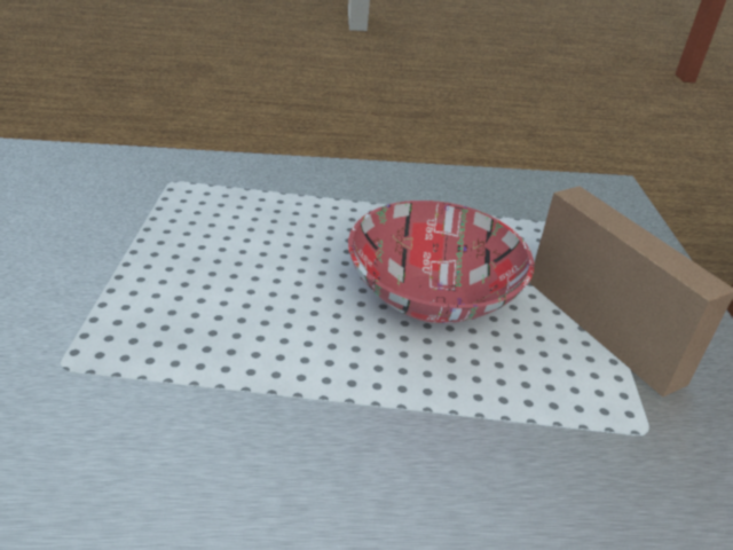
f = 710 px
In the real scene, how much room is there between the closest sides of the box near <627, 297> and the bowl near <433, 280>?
0.9 in
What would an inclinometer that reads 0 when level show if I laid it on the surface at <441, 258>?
42°
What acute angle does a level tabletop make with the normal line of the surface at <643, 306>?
0°
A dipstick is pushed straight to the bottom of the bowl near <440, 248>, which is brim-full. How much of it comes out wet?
2.2 in
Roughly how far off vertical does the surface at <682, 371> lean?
0°
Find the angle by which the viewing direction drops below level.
36°
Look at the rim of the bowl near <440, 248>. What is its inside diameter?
6.2 in
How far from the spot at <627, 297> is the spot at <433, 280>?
7.1 in
